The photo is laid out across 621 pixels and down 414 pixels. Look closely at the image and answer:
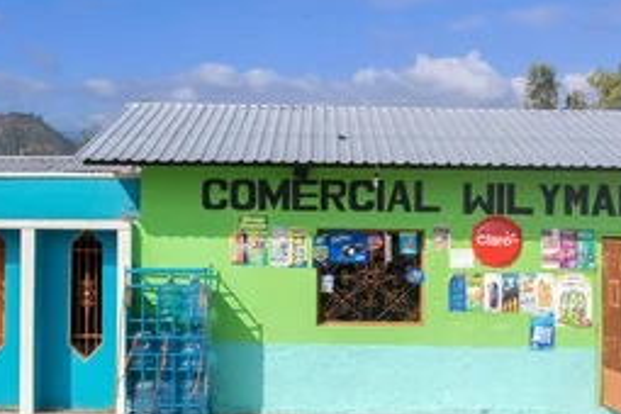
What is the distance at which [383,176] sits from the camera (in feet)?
45.5

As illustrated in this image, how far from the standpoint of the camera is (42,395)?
1437 cm

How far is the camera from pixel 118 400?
13.7 m

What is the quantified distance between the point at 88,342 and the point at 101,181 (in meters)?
1.85

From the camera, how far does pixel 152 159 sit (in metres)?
13.4

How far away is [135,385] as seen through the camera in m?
13.6

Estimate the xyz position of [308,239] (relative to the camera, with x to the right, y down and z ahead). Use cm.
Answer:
(-3, 36, 1393)

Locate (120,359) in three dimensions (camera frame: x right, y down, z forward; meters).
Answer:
(-2.03, 1.62, 13.64)

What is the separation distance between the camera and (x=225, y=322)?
1390cm

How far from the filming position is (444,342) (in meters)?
13.8

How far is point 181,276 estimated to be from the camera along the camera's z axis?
44.9 feet

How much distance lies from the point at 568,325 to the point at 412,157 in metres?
2.52

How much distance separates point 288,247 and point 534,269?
2696 mm

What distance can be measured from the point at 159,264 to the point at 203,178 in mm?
1035

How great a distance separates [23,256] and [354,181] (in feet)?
12.2

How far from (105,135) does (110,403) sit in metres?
3.00

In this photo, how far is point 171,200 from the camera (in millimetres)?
13922

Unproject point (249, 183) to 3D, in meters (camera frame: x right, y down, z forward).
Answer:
(-0.66, -0.25, 13.90)
